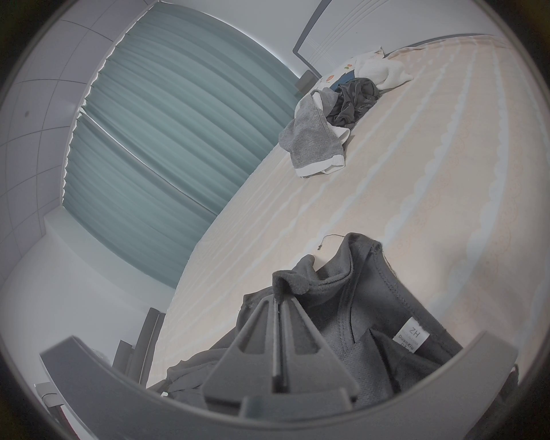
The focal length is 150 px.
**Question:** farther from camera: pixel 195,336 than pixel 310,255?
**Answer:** Yes.

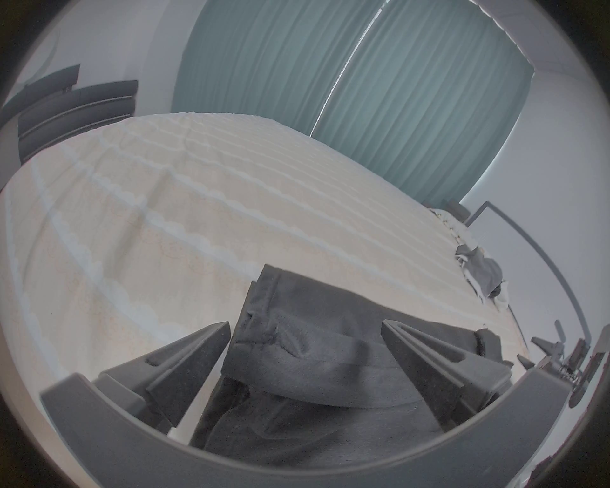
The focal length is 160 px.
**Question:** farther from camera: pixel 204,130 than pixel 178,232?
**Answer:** Yes.

